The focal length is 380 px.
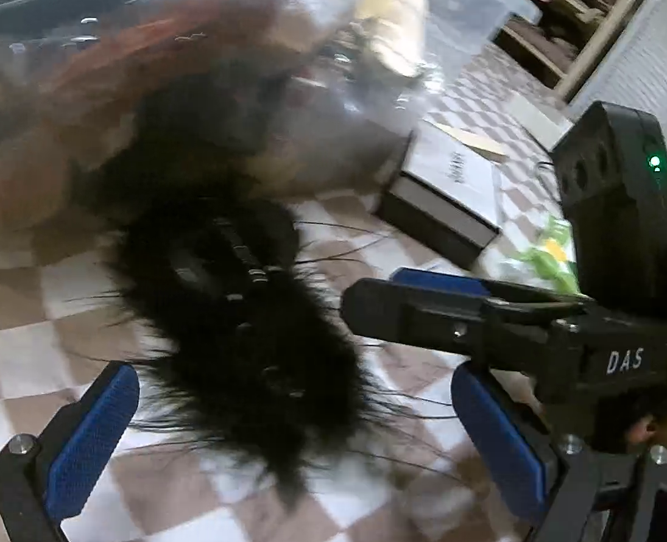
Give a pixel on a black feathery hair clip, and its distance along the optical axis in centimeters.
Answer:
(247,327), 18.0 centimeters

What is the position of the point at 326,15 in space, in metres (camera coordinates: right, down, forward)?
(0.000, -0.123, 0.151)

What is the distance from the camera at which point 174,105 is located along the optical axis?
141mm

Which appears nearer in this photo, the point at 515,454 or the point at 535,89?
the point at 515,454

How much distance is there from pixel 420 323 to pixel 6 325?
175 mm

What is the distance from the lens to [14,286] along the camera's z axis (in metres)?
0.134

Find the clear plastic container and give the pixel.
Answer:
[186,22]

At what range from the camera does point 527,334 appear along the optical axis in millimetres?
80

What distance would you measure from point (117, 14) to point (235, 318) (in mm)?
145

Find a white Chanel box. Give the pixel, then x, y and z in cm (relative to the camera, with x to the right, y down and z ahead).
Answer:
(442, 199), at (7.5, -4.8, 24.5)

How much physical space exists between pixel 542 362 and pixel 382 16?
0.210m

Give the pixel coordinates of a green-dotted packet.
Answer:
(546, 254)

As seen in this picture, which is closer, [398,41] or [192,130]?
[192,130]

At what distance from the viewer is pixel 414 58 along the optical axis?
19.8 cm

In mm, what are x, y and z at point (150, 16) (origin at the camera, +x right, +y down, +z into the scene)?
(-61, -89, 97)

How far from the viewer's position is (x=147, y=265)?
0.174 m

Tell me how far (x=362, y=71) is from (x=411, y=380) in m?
0.177

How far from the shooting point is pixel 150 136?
0.147 meters

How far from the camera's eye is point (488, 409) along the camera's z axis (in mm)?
86

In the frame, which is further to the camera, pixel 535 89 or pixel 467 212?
pixel 535 89

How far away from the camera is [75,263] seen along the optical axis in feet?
0.516
